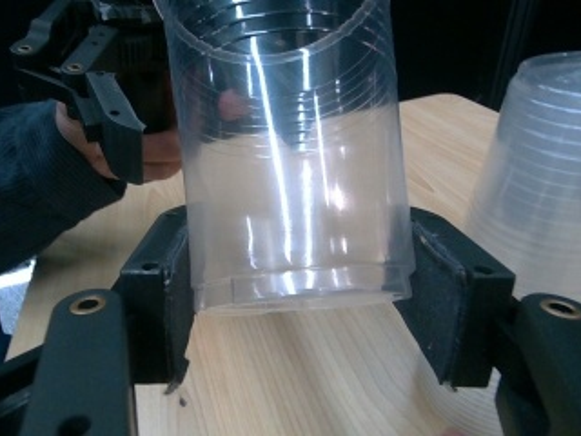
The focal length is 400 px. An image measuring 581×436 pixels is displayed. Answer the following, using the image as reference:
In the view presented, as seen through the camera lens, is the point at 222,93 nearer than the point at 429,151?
Yes

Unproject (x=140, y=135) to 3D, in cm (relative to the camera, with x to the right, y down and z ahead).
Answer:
(-4.7, -2.6, 11.9)

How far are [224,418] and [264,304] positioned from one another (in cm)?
19.0

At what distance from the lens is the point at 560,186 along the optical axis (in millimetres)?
141

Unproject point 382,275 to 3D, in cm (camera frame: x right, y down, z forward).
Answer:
(1.8, 1.1, 8.1)

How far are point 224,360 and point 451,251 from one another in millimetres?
219

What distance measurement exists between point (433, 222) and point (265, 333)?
211mm

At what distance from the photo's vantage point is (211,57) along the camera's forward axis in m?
0.077

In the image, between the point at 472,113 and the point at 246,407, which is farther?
the point at 472,113

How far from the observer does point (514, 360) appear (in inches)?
2.80

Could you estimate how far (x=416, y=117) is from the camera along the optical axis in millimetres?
578

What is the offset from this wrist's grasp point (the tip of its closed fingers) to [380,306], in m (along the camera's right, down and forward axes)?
(0.067, 0.059, 0.186)

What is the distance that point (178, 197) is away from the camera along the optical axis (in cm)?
43.6

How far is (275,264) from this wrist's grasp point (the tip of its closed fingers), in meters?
0.036

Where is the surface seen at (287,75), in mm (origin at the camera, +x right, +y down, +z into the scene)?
(-1, -27, 76)

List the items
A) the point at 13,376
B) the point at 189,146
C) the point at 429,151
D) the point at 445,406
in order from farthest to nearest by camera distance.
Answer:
1. the point at 429,151
2. the point at 445,406
3. the point at 189,146
4. the point at 13,376

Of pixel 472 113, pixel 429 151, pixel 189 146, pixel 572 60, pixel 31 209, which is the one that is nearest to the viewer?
pixel 189 146

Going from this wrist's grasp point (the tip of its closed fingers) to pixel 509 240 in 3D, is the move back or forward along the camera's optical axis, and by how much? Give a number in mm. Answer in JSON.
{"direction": "forward", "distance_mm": 48}

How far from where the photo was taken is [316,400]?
242 millimetres

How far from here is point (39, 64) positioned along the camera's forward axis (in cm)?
14.0

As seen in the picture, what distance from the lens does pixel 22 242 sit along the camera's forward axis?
28.0 cm

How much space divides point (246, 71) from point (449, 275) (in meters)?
0.056

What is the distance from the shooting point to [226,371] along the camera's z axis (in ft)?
0.850

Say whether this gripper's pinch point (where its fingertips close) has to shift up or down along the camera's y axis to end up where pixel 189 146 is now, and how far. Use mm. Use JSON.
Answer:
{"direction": "up", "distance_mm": 22}

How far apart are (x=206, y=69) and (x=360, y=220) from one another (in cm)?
4.3

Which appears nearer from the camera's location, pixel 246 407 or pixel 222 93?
pixel 222 93

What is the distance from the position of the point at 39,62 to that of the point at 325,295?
0.460 ft
